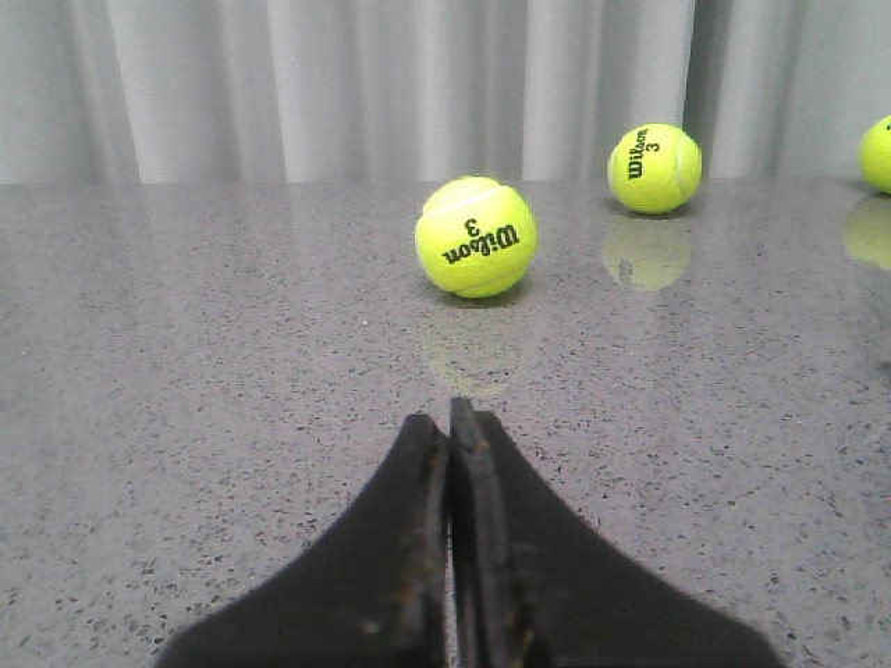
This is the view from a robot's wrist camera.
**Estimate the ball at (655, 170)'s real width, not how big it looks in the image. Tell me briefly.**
Best guess: 2.6in.

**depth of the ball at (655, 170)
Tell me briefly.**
Looks like 19.3in.

